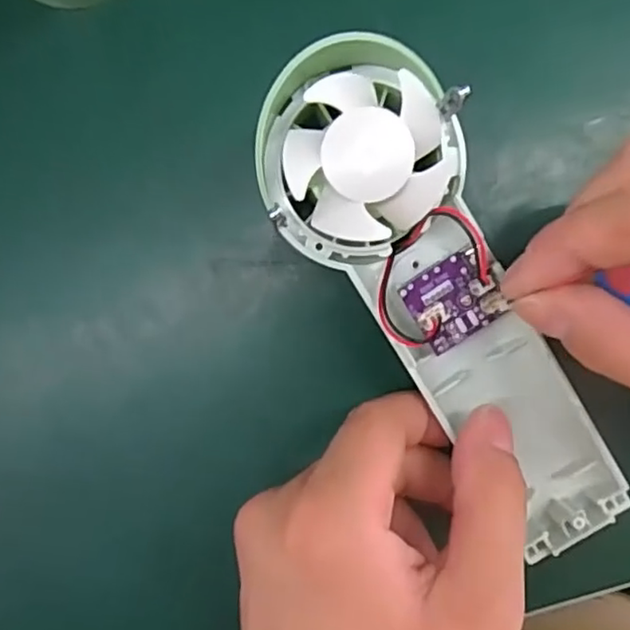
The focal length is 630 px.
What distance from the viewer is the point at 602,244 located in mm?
165

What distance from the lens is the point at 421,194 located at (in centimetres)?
18.3

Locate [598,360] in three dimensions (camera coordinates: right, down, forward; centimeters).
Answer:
(7.9, 1.3, 17.9)

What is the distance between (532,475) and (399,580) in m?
0.079

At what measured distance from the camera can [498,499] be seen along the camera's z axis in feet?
0.595

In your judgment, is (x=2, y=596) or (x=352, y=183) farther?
(x=2, y=596)

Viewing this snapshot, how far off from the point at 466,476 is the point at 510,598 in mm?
35

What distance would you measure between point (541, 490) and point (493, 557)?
2.09 inches

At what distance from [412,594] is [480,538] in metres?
0.026

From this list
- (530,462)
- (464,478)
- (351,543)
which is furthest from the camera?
(530,462)

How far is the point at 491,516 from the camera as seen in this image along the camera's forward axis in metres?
0.179

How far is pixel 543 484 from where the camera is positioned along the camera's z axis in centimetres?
22.0

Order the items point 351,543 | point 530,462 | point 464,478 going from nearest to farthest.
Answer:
point 351,543 → point 464,478 → point 530,462

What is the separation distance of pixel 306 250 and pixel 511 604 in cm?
11.9

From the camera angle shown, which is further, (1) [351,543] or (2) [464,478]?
(2) [464,478]

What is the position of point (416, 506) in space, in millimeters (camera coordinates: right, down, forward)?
(36, 68, 222)

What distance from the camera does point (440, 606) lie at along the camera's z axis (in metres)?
0.169

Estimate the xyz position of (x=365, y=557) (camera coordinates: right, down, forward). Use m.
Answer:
(0.013, 0.063, 0.161)

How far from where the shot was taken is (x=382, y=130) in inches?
7.00

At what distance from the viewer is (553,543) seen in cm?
21.0

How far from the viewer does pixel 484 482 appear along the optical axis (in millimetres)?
183

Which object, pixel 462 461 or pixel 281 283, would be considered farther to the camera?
pixel 281 283

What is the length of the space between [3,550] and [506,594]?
0.192 m
